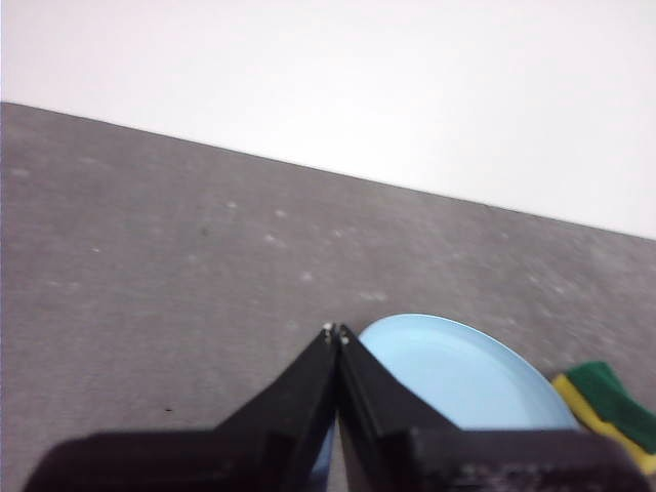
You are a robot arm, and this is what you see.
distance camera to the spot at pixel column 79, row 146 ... 24.6 in
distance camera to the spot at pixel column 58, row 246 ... 17.3 in
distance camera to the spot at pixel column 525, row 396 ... 17.1 in
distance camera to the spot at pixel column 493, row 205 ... 36.4 in
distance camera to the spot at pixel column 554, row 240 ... 33.7 in
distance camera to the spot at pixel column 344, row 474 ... 12.8 in
